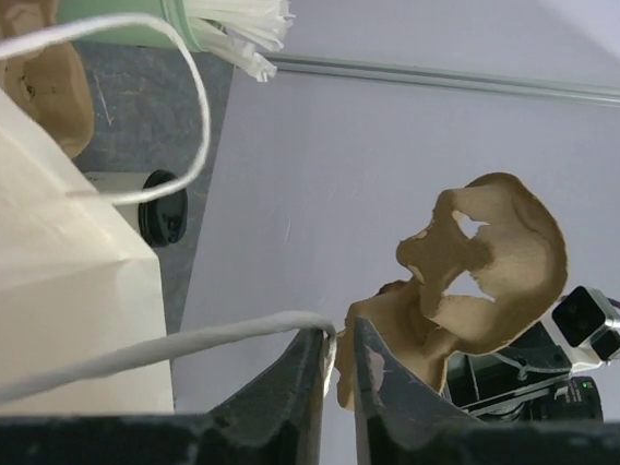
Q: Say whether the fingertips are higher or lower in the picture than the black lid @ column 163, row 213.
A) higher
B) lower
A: B)
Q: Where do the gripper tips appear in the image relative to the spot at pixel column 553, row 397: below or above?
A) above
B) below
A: A)
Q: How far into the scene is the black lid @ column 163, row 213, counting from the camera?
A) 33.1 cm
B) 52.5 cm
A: B)
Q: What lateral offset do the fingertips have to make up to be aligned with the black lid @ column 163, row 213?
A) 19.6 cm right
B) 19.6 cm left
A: B)
